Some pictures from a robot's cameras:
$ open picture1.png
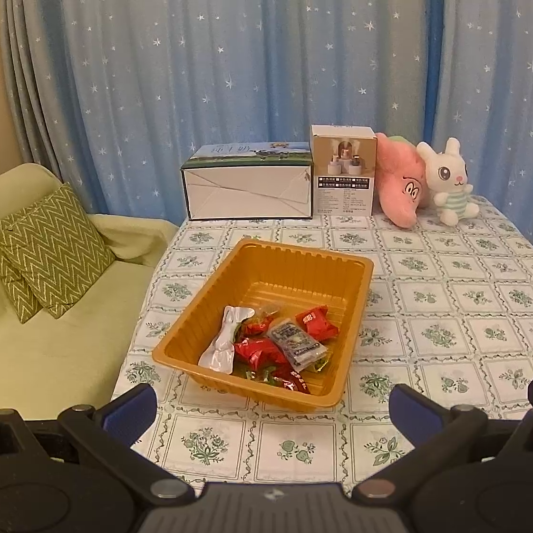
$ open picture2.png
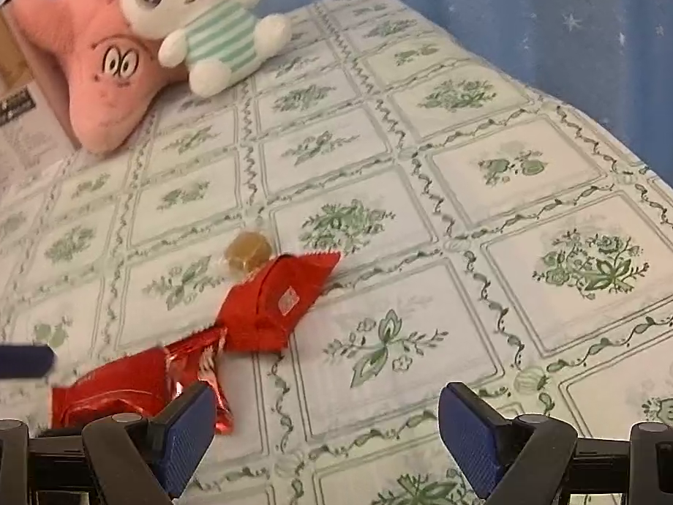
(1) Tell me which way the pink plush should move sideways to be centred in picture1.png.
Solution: Left.
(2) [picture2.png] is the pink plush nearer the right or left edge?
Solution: Left.
